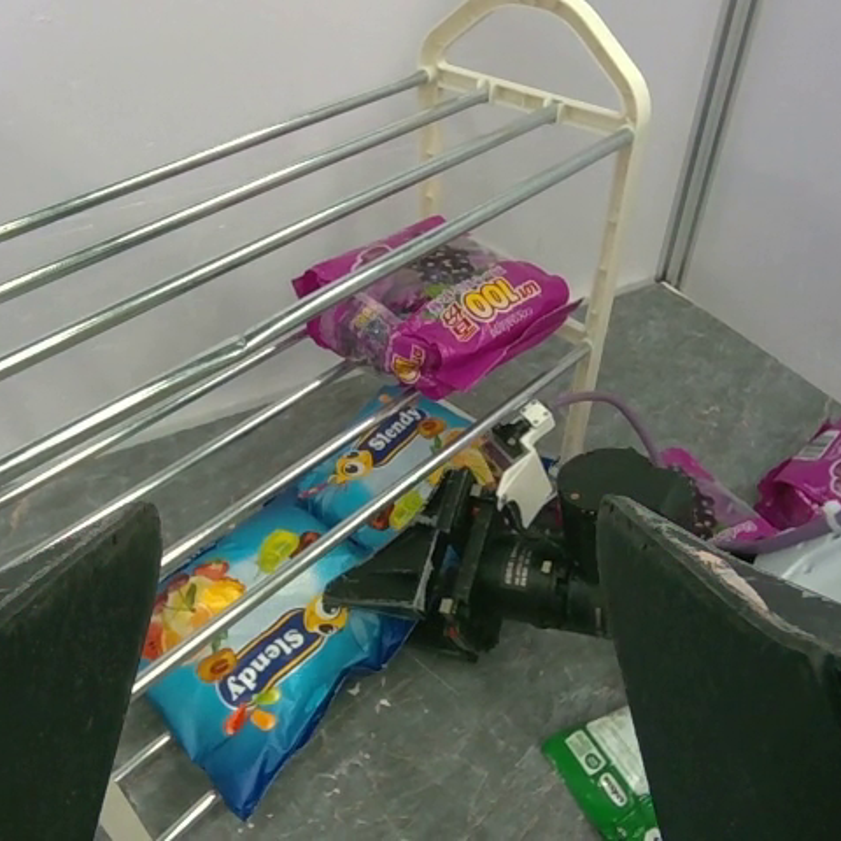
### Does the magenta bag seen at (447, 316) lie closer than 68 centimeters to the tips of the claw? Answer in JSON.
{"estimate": true}

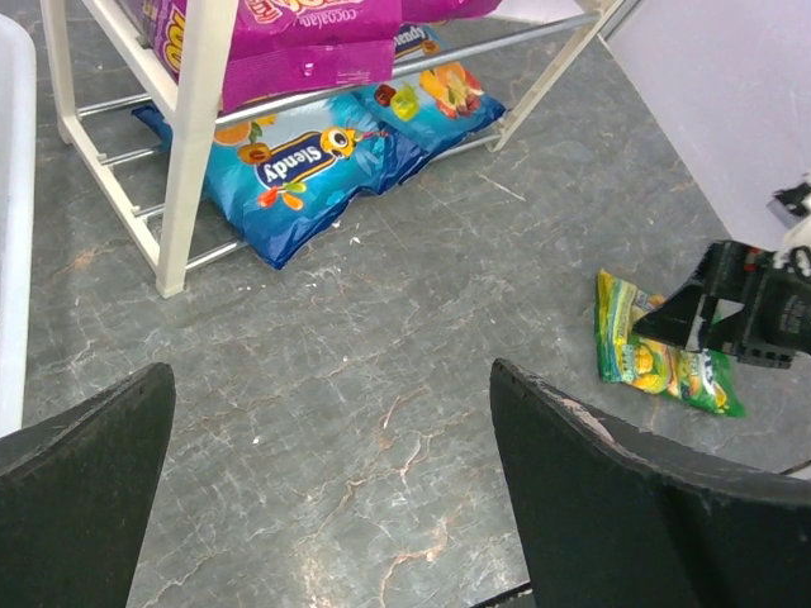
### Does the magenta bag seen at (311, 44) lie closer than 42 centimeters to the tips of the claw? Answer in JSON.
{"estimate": true}

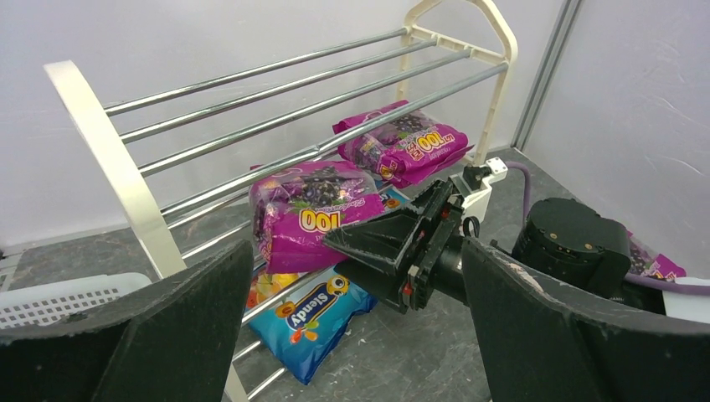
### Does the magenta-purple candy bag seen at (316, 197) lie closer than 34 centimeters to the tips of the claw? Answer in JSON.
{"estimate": true}

